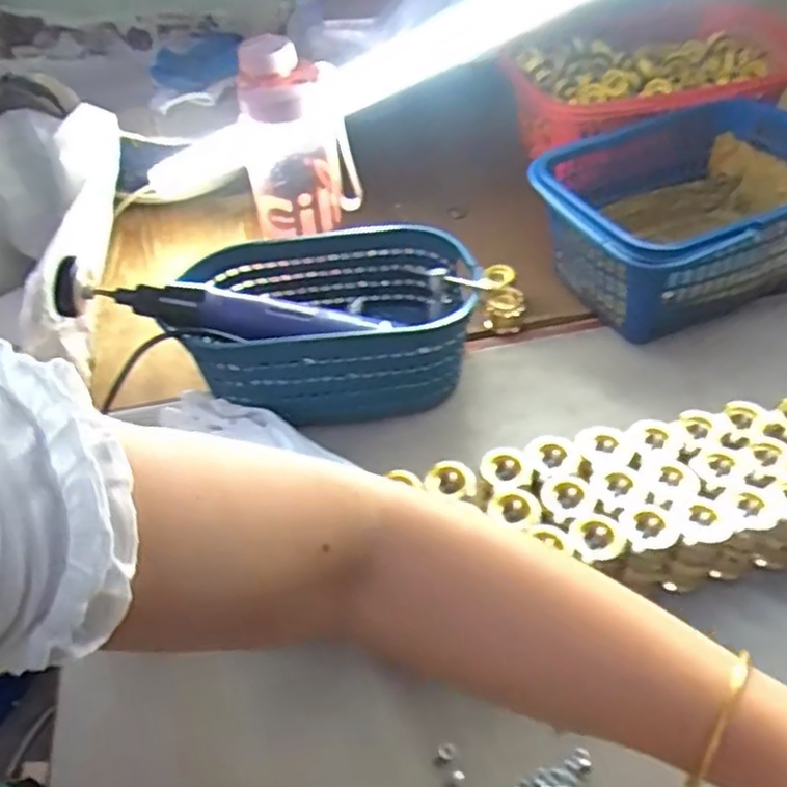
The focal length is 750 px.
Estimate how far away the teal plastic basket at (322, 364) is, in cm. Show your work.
Endpoints: (181, 340), (474, 308)
Real span ≈ 24.3 cm
Span in the image = sqrt((474 - 181)^2 + (340 - 308)^2) = 295 px
Distance from the camera = focal length * real span / span in the image = 750 * 24.3 / 295 = 61.8 cm
